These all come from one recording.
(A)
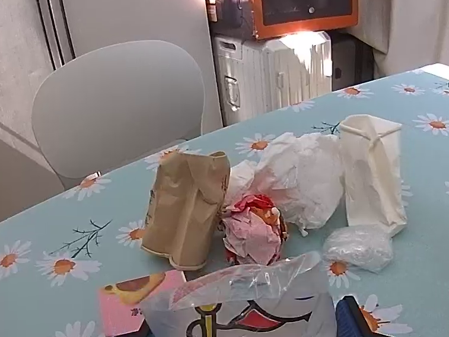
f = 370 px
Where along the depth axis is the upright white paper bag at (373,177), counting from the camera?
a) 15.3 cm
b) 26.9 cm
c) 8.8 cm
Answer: b
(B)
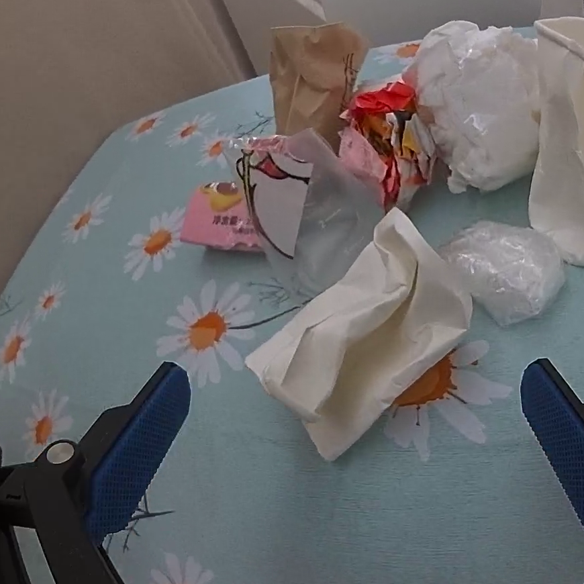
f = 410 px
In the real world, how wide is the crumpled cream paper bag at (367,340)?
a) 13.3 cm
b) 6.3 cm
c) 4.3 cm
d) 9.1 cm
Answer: b
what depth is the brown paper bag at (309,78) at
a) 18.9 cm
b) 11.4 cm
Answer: a
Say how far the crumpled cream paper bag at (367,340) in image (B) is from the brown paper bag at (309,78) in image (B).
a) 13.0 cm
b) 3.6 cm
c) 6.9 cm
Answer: a
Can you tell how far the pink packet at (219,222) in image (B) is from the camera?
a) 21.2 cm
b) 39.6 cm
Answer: a
